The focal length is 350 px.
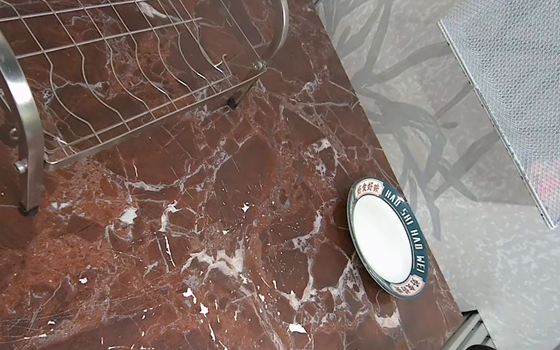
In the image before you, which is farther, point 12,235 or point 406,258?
point 406,258

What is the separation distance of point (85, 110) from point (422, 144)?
64.2 cm

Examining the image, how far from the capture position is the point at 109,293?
30.8cm

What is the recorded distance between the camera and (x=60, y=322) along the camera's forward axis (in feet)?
0.892

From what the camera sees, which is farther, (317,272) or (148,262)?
(317,272)

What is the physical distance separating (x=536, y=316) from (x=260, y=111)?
60.5 centimetres

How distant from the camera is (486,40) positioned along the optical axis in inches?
24.88

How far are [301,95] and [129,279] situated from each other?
444mm

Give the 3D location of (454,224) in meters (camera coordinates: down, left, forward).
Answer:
(0.097, -0.342, 0.752)

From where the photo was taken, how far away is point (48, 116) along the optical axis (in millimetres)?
342

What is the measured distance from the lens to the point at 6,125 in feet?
1.020

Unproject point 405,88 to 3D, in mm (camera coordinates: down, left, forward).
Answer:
(-160, -249, 787)

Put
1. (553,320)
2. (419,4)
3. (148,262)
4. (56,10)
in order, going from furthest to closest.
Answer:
1. (419,4)
2. (553,320)
3. (56,10)
4. (148,262)

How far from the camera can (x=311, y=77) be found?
0.706m

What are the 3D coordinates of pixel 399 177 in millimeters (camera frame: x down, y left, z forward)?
(10, -253, 813)

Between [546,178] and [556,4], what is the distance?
23.8cm

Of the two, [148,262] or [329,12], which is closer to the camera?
[148,262]

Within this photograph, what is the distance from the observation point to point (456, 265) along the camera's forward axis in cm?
75.5

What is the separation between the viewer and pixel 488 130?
70.2 centimetres

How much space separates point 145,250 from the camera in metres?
0.349

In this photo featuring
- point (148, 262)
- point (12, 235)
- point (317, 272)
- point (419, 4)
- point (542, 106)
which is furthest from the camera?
point (419, 4)

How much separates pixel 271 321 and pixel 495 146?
52.4cm

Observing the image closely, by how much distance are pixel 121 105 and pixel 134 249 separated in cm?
16.6
